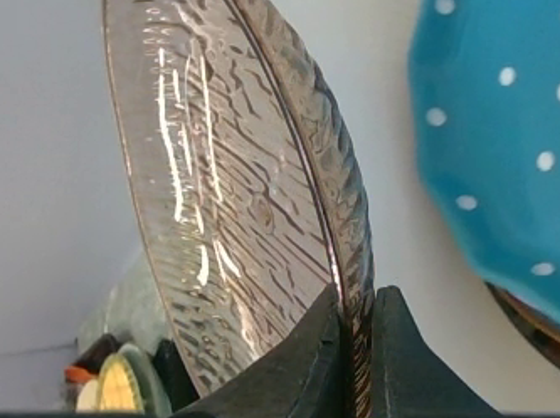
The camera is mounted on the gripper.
When the surface at (58,177) and the surface at (471,215) are compared by camera distance, the farther is the surface at (58,177).
The estimated depth of the surface at (274,198) from the camera is 0.180 m.
The distance between the lens and the surface at (328,324) is 0.115 m.
The surface at (353,2) appears at a camera distance of 0.318 m.
The surface at (288,376) lies at roughly 0.091 m from the camera.
The photo places the surface at (128,296) at a depth of 0.867 m.
distance from the surface at (288,376) to the surface at (58,177) is roughly 0.618 m
